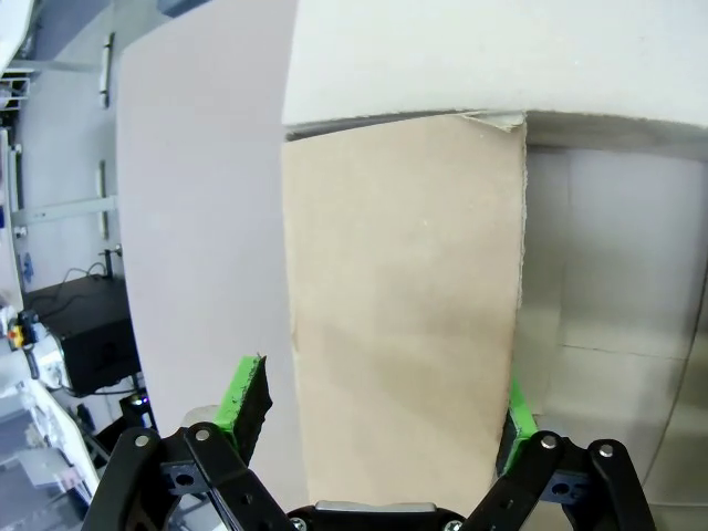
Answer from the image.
Input: Report the point-to-point distance between point x=111, y=216 and point x=173, y=123. [mm] A rough figure will do.
Output: Approx. 2020 millimeters.
Input: Report the point-to-point distance between point x=563, y=193 and point x=346, y=352. [mm] A rough figure will do.
Output: Approx. 153 millimeters.
Input: Report the point-to-point distance between point x=426, y=84 and point x=471, y=143. [mm] A rough figure will do.
Output: Approx. 29 millimeters.
Input: Guess how far point x=471, y=143 is from the lens. [mm] A rough figure will do.
Output: Approx. 133 millimeters.
Input: From this vantage point, how far off is point x=563, y=193 (mm)? A rough figure will do.
Output: Approx. 209 millimeters.
Input: How much distance separates the camera from point x=111, y=216 (mm)? A rough figure will do.
Output: Approx. 1999 millimeters.
Input: Depth to point x=173, y=123, please. [mm] A rough figure will do.
Output: Approx. 380 millimeters.
